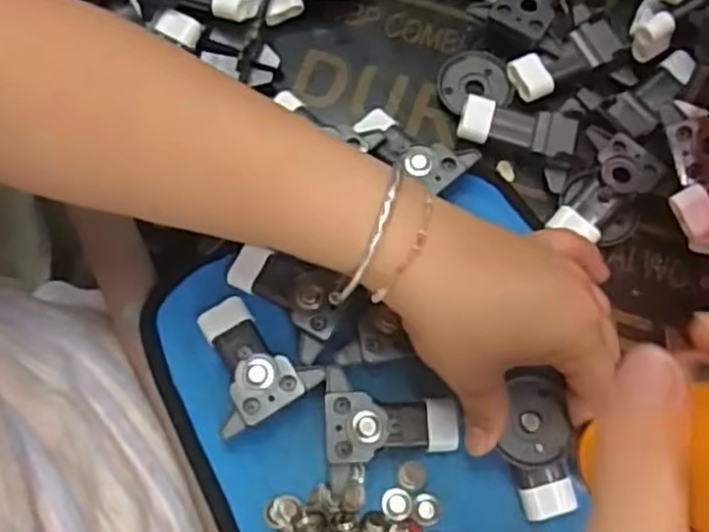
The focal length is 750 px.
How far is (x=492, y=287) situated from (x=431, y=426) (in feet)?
0.34

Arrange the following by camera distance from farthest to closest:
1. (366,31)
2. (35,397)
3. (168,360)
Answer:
(366,31) → (168,360) → (35,397)

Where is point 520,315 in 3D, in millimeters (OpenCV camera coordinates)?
(64, 19, 291)

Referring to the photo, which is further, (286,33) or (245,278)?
(286,33)

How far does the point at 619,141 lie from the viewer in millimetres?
400

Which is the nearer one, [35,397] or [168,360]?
[35,397]

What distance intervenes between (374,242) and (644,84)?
0.23 meters

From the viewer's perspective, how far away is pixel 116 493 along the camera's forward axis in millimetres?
330

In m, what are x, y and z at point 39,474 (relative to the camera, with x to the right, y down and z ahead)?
(-0.126, 0.083, 0.302)

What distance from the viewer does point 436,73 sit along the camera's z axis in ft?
1.44

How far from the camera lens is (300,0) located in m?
0.44

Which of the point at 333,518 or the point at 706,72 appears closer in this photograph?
the point at 333,518

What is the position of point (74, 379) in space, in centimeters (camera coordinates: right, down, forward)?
(-13.4, 5.4, 36.1)

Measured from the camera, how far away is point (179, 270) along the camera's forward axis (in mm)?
400

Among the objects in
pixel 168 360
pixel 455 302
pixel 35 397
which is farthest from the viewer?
pixel 168 360

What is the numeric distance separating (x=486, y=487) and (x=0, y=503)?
0.706 ft

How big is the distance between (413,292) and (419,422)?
0.320 feet

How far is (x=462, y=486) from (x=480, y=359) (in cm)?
9.5

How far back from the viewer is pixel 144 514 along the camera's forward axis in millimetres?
330

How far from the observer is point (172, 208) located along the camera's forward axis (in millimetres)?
303

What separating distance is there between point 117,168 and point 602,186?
243mm

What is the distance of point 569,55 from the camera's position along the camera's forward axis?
42.6cm

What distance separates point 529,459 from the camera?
35.0 cm
